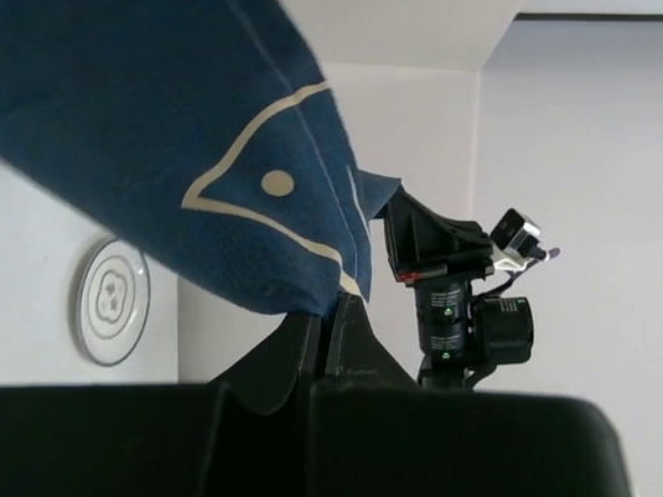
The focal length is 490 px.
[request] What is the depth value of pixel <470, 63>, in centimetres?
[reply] 85.9 centimetres
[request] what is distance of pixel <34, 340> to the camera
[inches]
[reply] 21.9 inches
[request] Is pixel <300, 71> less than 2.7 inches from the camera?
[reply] no
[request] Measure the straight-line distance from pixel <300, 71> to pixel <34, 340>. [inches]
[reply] 20.9 inches
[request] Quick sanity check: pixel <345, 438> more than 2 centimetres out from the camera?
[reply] yes
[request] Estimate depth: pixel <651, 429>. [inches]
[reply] 35.7 inches
